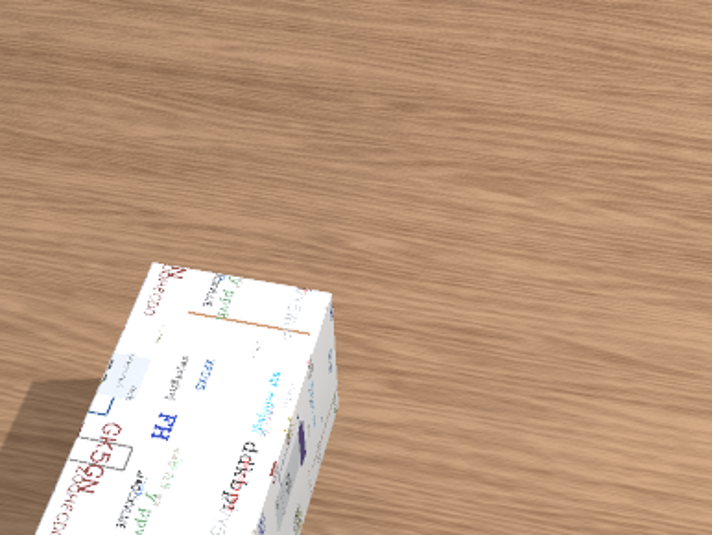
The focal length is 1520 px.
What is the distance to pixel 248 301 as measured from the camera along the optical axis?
1.726ft

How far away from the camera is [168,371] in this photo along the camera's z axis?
1.665 feet

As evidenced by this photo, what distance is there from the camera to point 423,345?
598mm

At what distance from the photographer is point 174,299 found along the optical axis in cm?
52.7

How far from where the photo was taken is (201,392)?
1.646ft

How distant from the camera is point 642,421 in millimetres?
572
